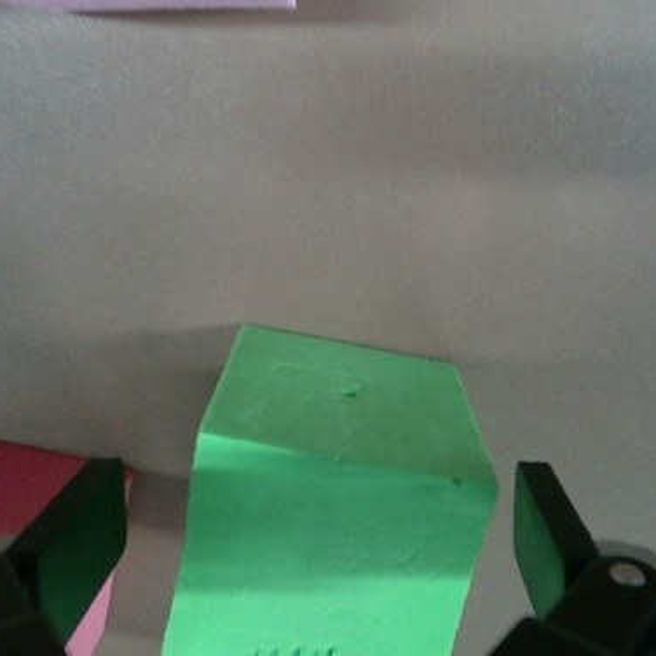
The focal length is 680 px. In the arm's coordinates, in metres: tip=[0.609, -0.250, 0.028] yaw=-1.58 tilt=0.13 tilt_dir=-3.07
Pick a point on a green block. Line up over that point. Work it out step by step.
Green block: at (342, 489)
Where the gripper would land: (319, 500)
Error right in the image ~ 0.007 m
Error up in the image ~ 0.020 m
Image right, in the arm's axes = (cos(yaw), sin(yaw)) = (cos(-1.58), sin(-1.58)) = (-0.009, -1.000)
Image up, in the arm's axes = (-sin(yaw), cos(yaw)) = (1.000, -0.009)
Move = error right * image right + error up * image up = 0.007 * (-0.009, -1.000) + 0.020 * (1.000, -0.009) = (0.020, -0.007) m
Target = tip + move = (0.609, -0.250) + (0.020, -0.007) = (0.629, -0.257) m
Length of the move = sqrt(0.020**2 + (-0.007)**2) = 0.021 m
Lined up to begin with (within 0.02 m)? 0.021 >= 0.02, so no
